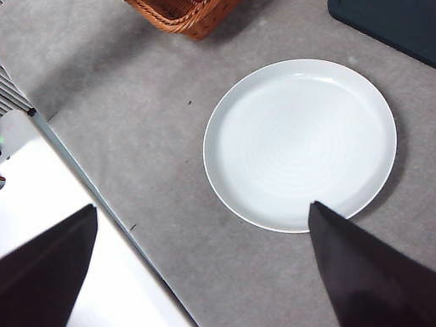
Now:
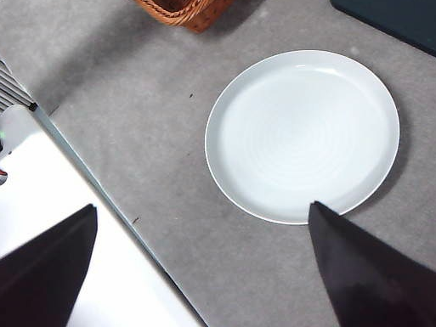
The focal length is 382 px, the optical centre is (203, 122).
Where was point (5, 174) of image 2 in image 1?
[3, 179]
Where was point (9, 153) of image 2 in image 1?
[8, 158]
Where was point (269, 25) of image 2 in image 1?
[268, 34]
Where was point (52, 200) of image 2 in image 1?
[49, 205]
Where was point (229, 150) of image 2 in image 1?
[228, 158]
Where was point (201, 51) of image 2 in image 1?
[200, 58]
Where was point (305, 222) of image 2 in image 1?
[303, 230]
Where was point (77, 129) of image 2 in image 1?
[76, 135]
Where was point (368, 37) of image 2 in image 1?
[366, 47]
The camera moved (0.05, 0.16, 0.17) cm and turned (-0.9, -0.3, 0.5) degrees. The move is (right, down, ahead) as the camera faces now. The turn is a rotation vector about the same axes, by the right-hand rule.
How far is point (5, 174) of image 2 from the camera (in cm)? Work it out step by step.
In image 1: (3, 179)
Lens distortion: small
With the camera's turn undone = (3, 179) rotated by (0.9, 0.3, -0.5) degrees = (6, 174)
Shift in x = 6 - 5 = 1 px, too small to triangulate
Estimated depth: about 51.4 cm
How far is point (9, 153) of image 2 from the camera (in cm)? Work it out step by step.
In image 1: (8, 158)
Lens distortion: small
With the camera's turn undone = (8, 158) rotated by (0.9, 0.3, -0.5) degrees = (11, 154)
Shift in x = 11 - 9 = 2 px, too small to triangulate
Estimated depth: about 53.5 cm
